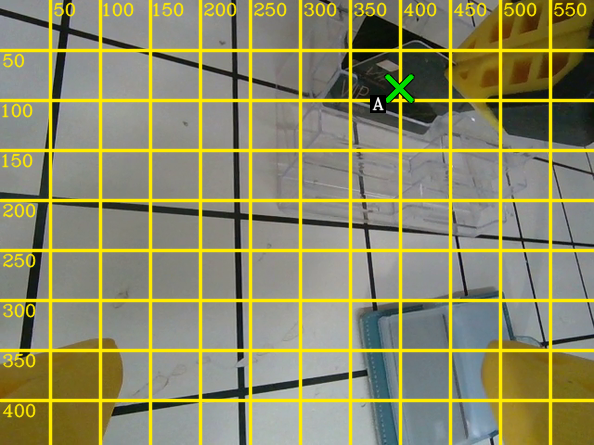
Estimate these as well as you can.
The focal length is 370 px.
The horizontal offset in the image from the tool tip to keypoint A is six centimetres right.
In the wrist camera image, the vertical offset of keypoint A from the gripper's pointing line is five centimetres up.
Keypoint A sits twenty centimetres from the camera.
